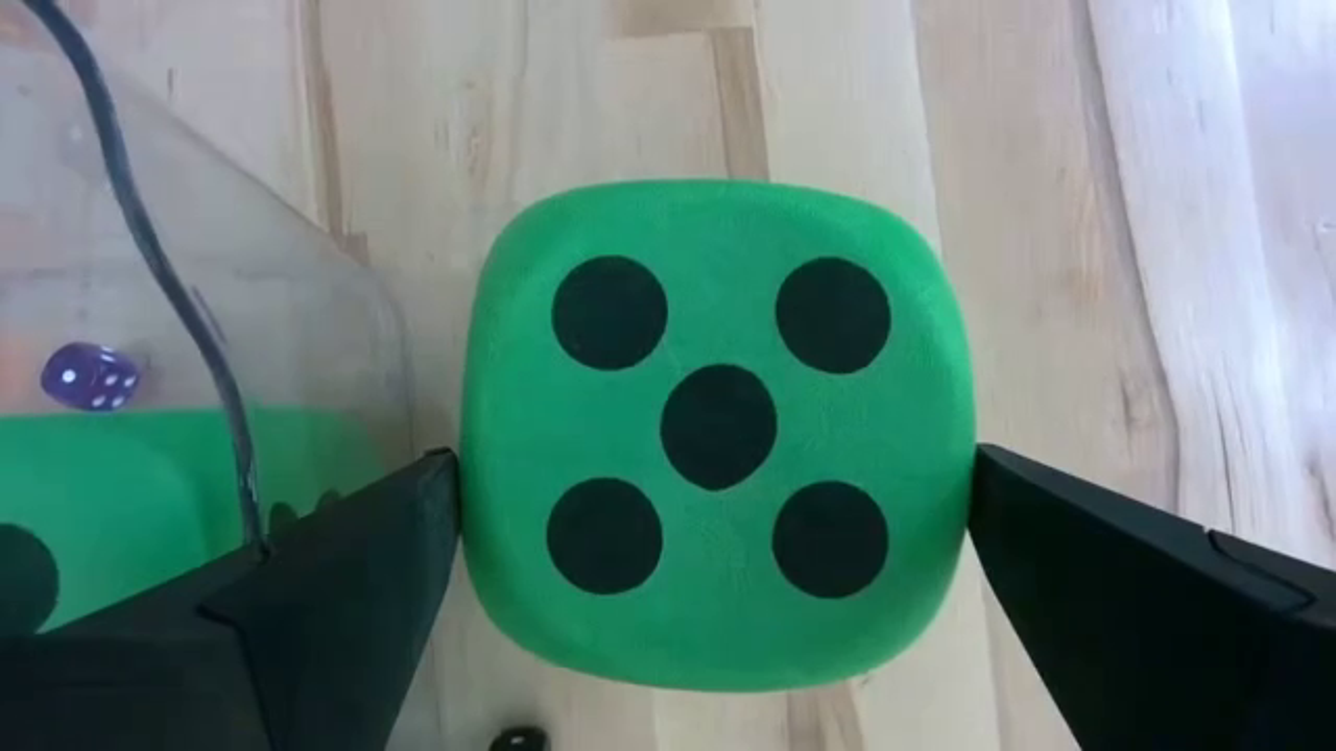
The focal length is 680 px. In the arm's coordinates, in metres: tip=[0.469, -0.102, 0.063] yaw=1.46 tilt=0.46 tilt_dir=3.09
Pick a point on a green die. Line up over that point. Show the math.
Green die: at (719, 430)
Going straight down, the gripper lands at: (727, 492)
Error right in the image ≈ -0.002 m
Error up in the image ≈ 0.009 m
Image right, in the arm's axes = (cos(yaw), sin(yaw)) = (cos(1.46), sin(1.46)) = (0.111, 0.994)
Image up, in the arm's axes = (-sin(yaw), cos(yaw)) = (-0.994, 0.111)
Move = error right · image right + error up · image up = -0.002 · (0.111, 0.994) + 0.009 · (-0.994, 0.111) = (-0.009, -0.001) m
Target = tip + move = (0.469, -0.102) + (-0.009, -0.001) = (0.460, -0.103) m
Length of the move = √((-0.009)² + (-0.001)²) = 0.009 m
Lined up to begin with (within 0.02 m)? 0.009 < 0.02, so yes
